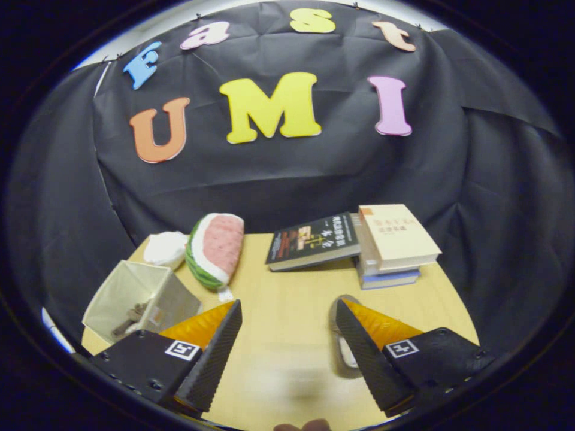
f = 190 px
depth of the pale shoe located at (x=344, y=350)
I need it in cm.

26 cm

I need to know which is nearer the camera, point (x=400, y=312) or point (x=258, y=280).

point (x=400, y=312)

Can you tell how far point (x=308, y=106) is from the camera, in cm?

60 cm

Check: point (x=395, y=224) nearer than 100 cm to camera?

yes

